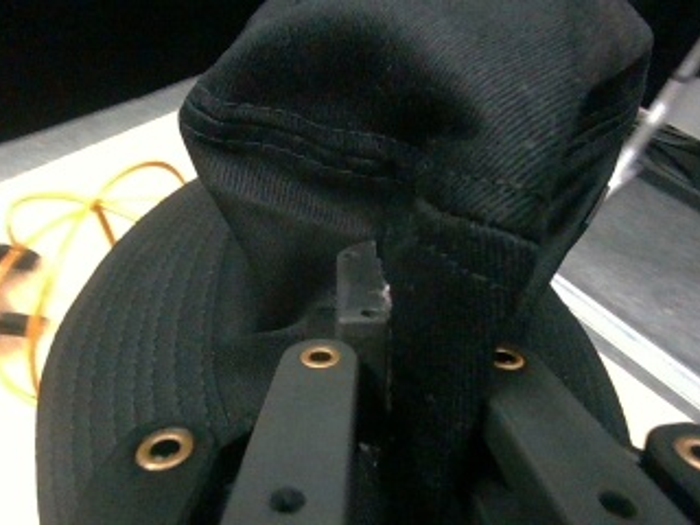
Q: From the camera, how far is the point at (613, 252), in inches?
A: 60.3 in.
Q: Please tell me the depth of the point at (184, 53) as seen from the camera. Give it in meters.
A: 1.628 m.
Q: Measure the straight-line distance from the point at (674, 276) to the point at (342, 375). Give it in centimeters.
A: 175.7 cm.
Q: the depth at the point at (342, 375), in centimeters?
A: 7.1 cm.
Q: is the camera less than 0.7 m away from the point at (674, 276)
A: No.
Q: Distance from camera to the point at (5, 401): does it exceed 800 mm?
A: No.
